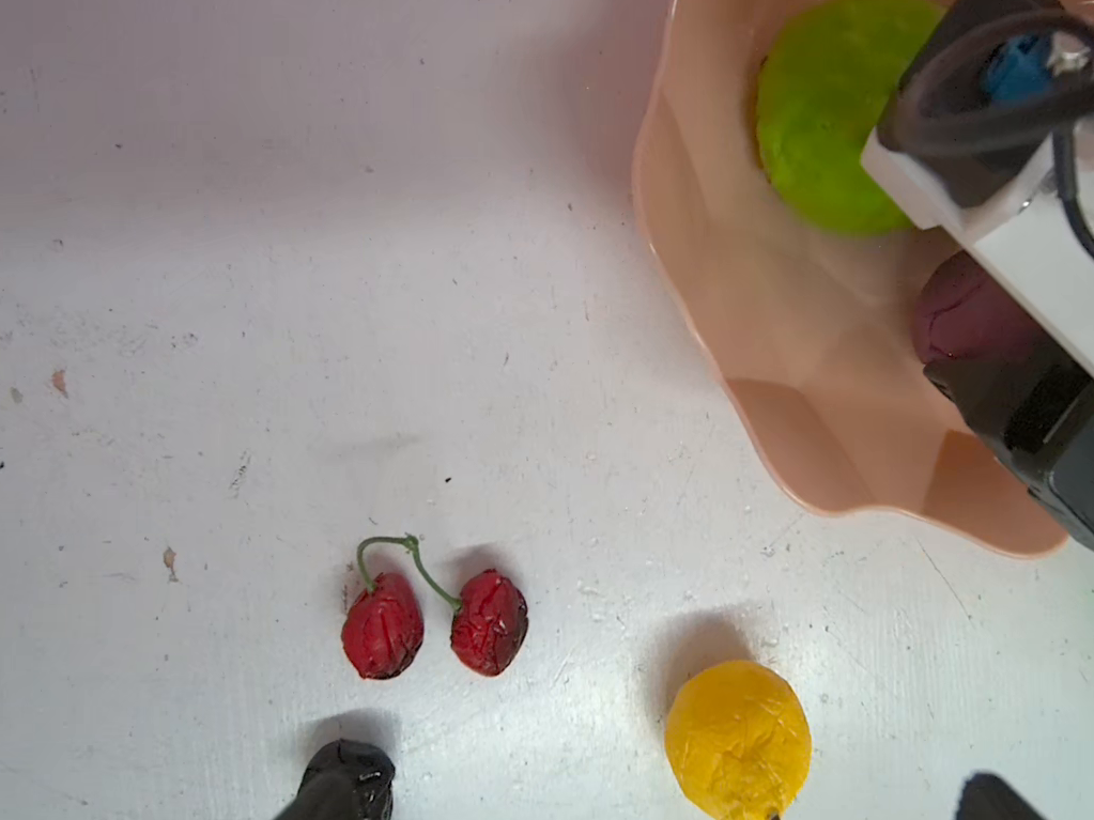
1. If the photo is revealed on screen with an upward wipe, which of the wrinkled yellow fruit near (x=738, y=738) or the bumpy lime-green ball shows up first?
The wrinkled yellow fruit.
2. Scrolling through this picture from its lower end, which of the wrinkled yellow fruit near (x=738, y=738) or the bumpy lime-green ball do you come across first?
The wrinkled yellow fruit.
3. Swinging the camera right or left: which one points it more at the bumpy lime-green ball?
Right.
